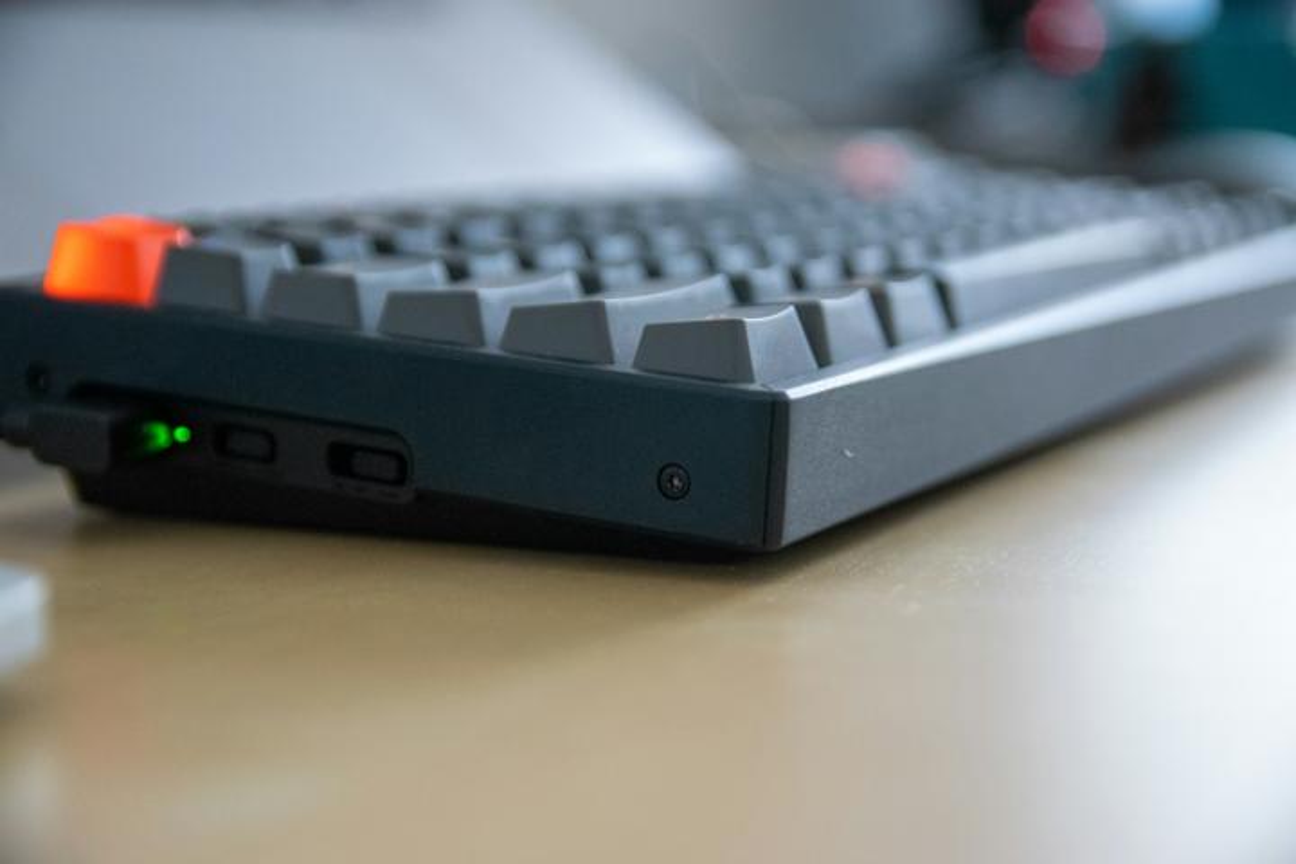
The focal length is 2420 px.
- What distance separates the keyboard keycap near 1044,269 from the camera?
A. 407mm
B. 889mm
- A. 407mm
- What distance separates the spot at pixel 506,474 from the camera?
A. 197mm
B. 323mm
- B. 323mm
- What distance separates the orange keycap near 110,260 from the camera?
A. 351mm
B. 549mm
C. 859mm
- A. 351mm
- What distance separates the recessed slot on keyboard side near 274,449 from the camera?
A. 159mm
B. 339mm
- B. 339mm
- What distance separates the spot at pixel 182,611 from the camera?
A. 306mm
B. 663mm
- A. 306mm
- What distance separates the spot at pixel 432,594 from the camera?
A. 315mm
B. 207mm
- A. 315mm
